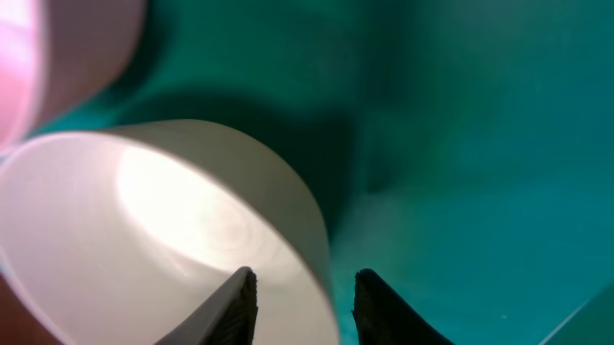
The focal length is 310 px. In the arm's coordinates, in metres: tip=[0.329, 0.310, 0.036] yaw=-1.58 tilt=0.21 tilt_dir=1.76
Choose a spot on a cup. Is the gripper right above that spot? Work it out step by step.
Cup: pixel (152, 205)
Where the gripper would land: (324, 211)
Offset right in the picture ≈ -0.076 m
Offset up in the picture ≈ -0.003 m
Picture right, in the arm's axes = (cos(yaw), sin(yaw)) = (cos(-1.58), sin(-1.58)) = (-0.009, -1.000)
Picture up, in the arm's axes = (-sin(yaw), cos(yaw)) = (1.000, -0.009)
Move = offset right * picture right + offset up * picture up = -0.076 * (-0.009, -1.000) + (-0.003) * (1.000, -0.009) = (-0.002, 0.076) m
Goal = tip + move = (0.329, 0.310) + (-0.002, 0.076) = (0.327, 0.386) m
Distance to move = sqrt((-0.002)^2 + 0.076^2) = 0.076 m
Lined up (within 0.02 m)? 0.076 >= 0.02, so no
